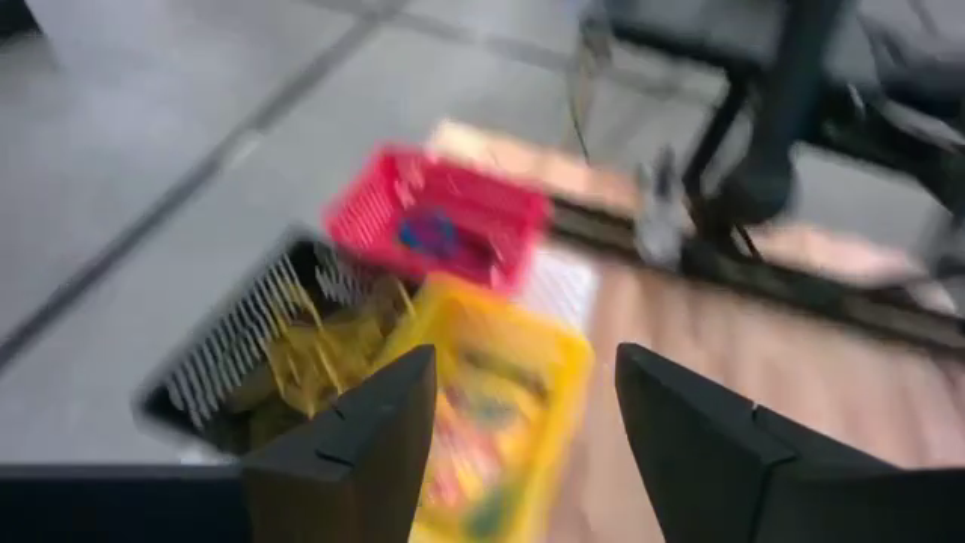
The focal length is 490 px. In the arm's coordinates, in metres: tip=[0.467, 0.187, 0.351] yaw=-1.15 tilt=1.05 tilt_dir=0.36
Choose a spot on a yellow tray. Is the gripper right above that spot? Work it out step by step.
Yellow tray: pixel (460, 317)
Going straight down, the gripper lands: below the picture
Offset right in the picture: about -0.010 m
Offset up in the picture: about 0.146 m
Picture right, in the arm's axes = (cos(yaw), sin(yaw)) = (cos(-1.15), sin(-1.15)) = (0.408, -0.913)
Picture up, in the arm's axes = (-sin(yaw), cos(yaw)) = (0.913, 0.408)
Move = offset right * picture right + offset up * picture up = -0.010 * (0.408, -0.913) + 0.146 * (0.913, 0.408) = (0.129, 0.069) m
Target = tip + move = (0.467, 0.187) + (0.129, 0.069) = (0.596, 0.256) m
Length of the move = sqrt(0.129^2 + 0.069^2) = 0.146 m
Lined up (within 0.02 m)? 0.146 >= 0.02, so no
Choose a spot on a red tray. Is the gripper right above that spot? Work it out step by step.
Red tray: pixel (413, 186)
Going straight down, the gripper lands: below the picture
Offset right in the picture: about -0.056 m
Offset up in the picture: about 0.286 m
Picture right, in the arm's axes = (cos(yaw), sin(yaw)) = (cos(-1.15), sin(-1.15)) = (0.408, -0.913)
Picture up, in the arm's axes = (-sin(yaw), cos(yaw)) = (0.913, 0.408)
Move = offset right * picture right + offset up * picture up = -0.056 * (0.408, -0.913) + 0.286 * (0.913, 0.408) = (0.238, 0.168) m
Target = tip + move = (0.467, 0.187) + (0.238, 0.168) = (0.705, 0.355) m
Length of the move = sqrt(0.238^2 + 0.168^2) = 0.291 m
Lined up (within 0.02 m)? 0.291 >= 0.02, so no
